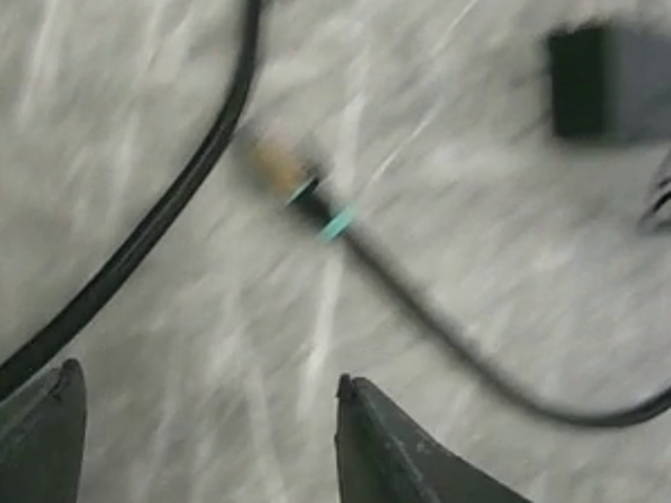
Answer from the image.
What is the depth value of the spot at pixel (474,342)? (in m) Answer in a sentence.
It's about 0.323 m away.
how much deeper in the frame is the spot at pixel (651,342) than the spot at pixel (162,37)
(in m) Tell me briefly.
0.180 m behind.
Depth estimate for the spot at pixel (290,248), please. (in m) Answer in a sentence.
It's about 0.263 m away.
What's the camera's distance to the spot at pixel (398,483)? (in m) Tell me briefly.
Approximately 0.095 m.
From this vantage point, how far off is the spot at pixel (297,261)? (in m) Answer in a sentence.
I'd estimate 0.265 m.
